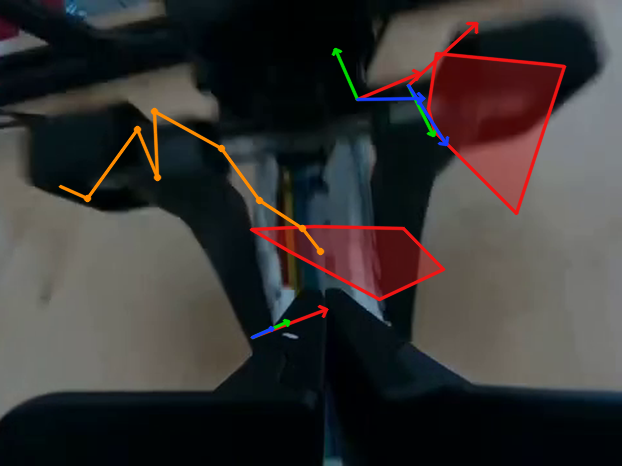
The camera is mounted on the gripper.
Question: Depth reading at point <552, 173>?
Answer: 0.210 metres

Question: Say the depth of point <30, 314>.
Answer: 0.210 metres

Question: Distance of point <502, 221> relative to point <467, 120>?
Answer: 0.072 metres

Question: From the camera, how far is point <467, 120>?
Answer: 0.142 metres

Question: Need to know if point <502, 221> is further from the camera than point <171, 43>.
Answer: No

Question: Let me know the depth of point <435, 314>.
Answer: 0.174 metres

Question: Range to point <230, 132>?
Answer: 0.152 metres

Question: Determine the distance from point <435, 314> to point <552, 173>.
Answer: 0.097 metres

